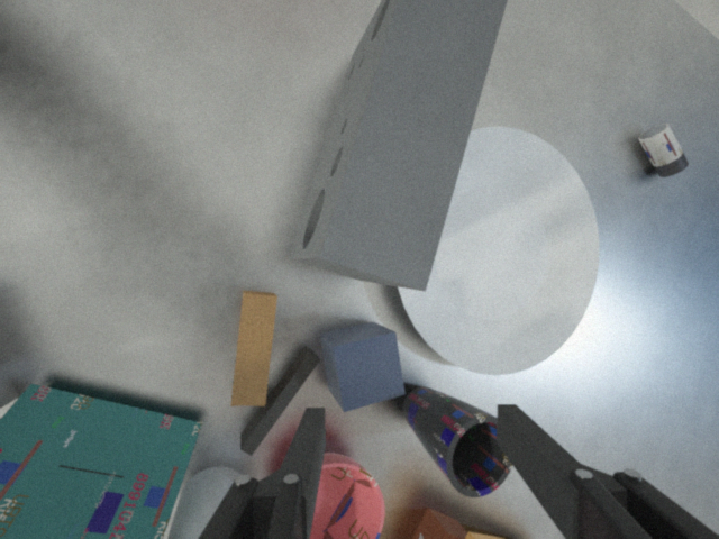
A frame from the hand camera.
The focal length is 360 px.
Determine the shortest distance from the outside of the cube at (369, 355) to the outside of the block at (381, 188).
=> 3.6 centimeters
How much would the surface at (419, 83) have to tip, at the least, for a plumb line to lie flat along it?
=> 90 deg
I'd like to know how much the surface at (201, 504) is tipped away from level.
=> 89 deg
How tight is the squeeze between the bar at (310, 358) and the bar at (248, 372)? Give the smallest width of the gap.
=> 0.4 centimeters
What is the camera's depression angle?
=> 72 deg
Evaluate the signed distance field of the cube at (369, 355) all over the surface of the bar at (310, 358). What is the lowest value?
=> 0.6 centimeters
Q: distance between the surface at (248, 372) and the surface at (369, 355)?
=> 8.3 centimeters
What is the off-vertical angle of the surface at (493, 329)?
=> 70 deg
